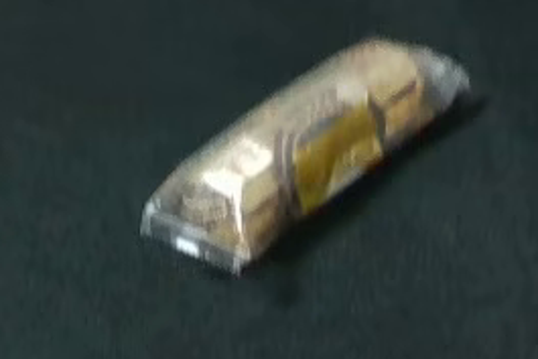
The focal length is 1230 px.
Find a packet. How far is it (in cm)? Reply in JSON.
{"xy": [335, 122], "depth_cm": 46.0}
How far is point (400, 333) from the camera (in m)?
0.43
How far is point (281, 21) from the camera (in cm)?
54.5
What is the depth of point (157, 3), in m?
0.56
